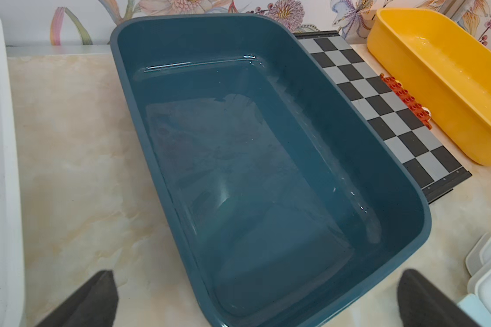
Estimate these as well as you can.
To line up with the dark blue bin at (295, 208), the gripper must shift right.
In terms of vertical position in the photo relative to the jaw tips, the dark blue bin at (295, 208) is further up.
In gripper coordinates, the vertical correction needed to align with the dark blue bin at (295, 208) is 14.2 cm down.
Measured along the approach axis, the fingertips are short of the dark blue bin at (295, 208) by 18.9 cm.
